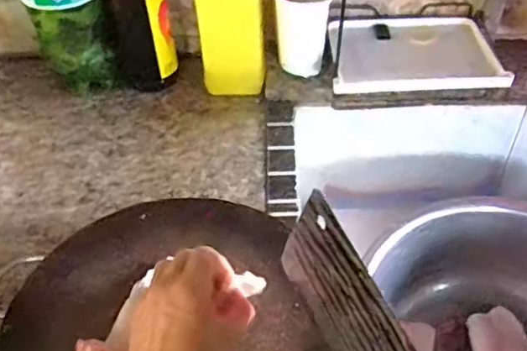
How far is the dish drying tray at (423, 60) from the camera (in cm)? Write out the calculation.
Edge pixels: (332, 82), (513, 74)
Real size ≈ 21.0 cm
Apparent size = √((513 − 332)² + (82 − 74)²) = 181 px
Focal length ≈ 570 px
Depth = focal length × real size / apparent size = 570 × 21.0 / 181 = 66.1 cm
